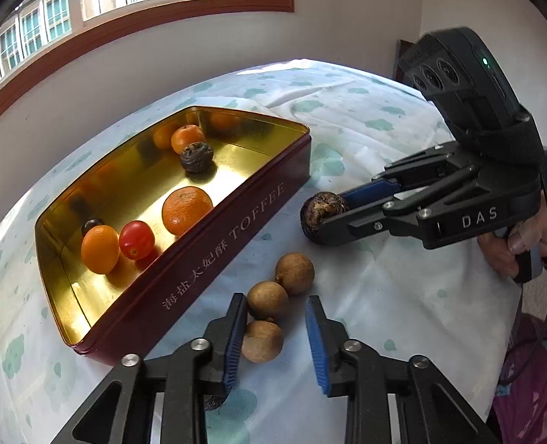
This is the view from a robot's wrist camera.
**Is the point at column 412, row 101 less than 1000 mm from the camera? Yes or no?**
yes

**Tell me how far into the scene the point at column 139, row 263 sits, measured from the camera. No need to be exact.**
From where the picture was taken, the point at column 139, row 263 is about 161 mm away.

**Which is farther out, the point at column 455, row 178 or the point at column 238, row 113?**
Depth comparison of the point at column 455, row 178 and the point at column 238, row 113: the farther is the point at column 238, row 113.

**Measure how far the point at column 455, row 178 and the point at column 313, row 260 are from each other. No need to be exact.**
The distance from the point at column 455, row 178 to the point at column 313, row 260 is 108 mm.

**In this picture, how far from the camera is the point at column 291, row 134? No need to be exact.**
Looking through the camera, the point at column 291, row 134 is about 205 mm away.

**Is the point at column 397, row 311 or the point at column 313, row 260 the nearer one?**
Between the point at column 397, row 311 and the point at column 313, row 260, the one that comes first in depth is the point at column 397, row 311.

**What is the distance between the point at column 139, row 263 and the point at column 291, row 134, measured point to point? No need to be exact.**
Measured point to point, the point at column 139, row 263 and the point at column 291, row 134 are 173 mm apart.

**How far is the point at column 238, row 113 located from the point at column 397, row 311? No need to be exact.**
The distance separating the point at column 238, row 113 and the point at column 397, row 311 is roughly 230 mm.

